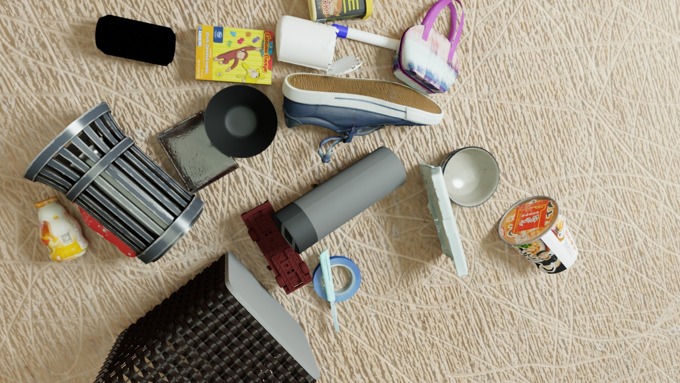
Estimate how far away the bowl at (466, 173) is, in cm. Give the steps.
Edge pixels: (470, 146), (470, 207)
Actual span ≈ 11.6 cm
Apparent span = 207 - 146 = 61 px
Focal length ≈ 490 px
Distance = focal length × actual span / apparent span = 490 × 11.6 / 61 = 93.2 cm
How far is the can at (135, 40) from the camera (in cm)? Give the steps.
Edge pixels: (94, 32), (175, 48)
Actual span ≈ 13.4 cm
Apparent span = √((175 - 94)² + (48 - 32)²) = 83 px
Distance = focal length × actual span / apparent span = 490 × 13.4 / 83 = 79.1 cm
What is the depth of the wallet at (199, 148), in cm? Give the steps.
Edge pixels: (179, 122), (215, 181)
Actual span ≈ 12.1 cm
Apparent span = √((215 - 179)² + (181 - 122)²) = 69 px
Distance = focal length × actual span / apparent span = 490 × 12.1 / 69 = 85.9 cm
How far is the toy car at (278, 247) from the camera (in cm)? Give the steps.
Edge pixels: (253, 208), (299, 287)
Actual span ≈ 16.9 cm
Apparent span = √((299 - 253)² + (287 - 208)²) = 91 px
Distance = focal length × actual span / apparent span = 490 × 16.9 / 91 = 91.0 cm
